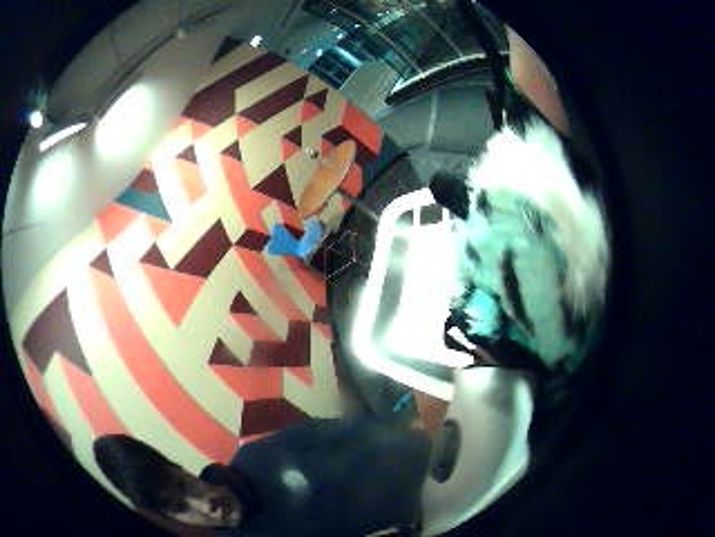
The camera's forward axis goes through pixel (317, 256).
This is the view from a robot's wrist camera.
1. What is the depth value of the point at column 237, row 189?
2.03 m
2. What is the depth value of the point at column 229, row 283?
1.60 m
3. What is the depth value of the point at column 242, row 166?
1.97 m
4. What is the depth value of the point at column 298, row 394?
1.09 m
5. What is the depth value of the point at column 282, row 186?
2.26 m
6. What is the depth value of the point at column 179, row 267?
1.31 m
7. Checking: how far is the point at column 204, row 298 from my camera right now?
1.30 m
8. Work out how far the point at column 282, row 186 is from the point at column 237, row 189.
0.60 m
